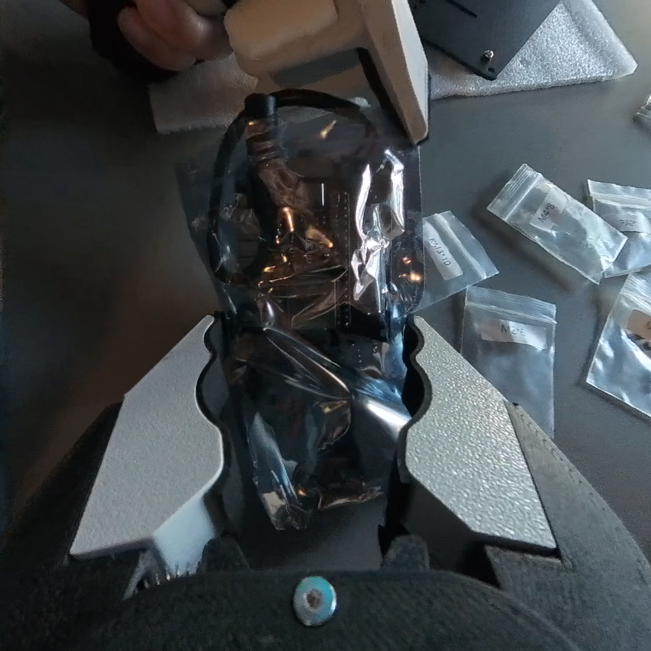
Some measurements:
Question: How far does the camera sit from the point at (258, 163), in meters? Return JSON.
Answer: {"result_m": 0.118}

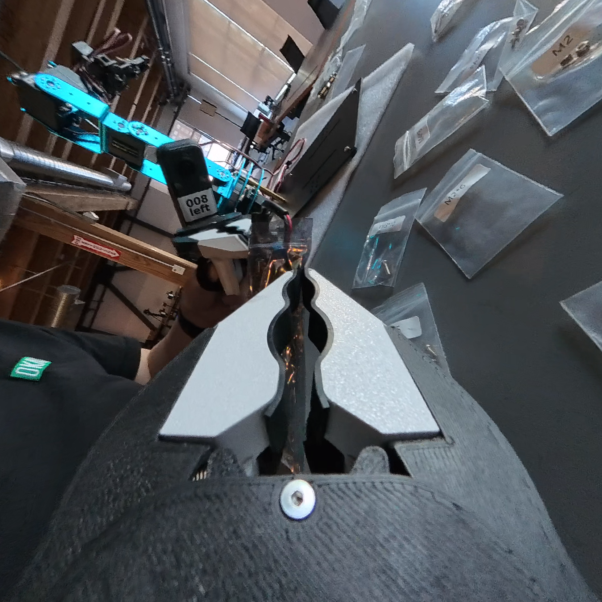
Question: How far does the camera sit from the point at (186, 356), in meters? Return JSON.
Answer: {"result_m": 0.087}

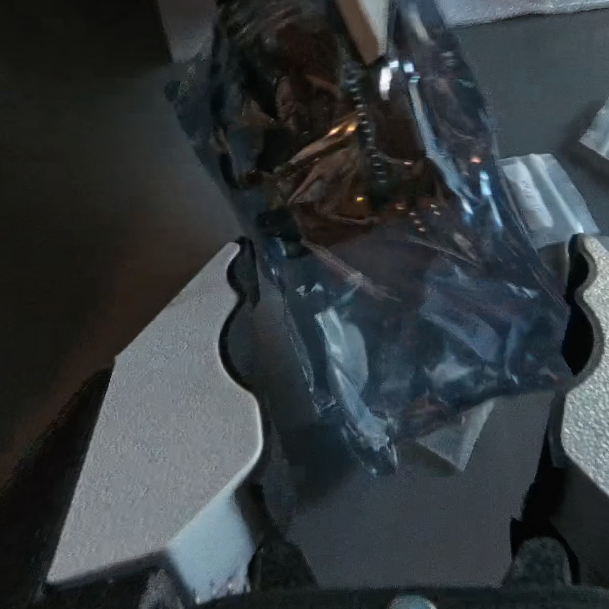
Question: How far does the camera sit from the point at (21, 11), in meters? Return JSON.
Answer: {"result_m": 0.219}

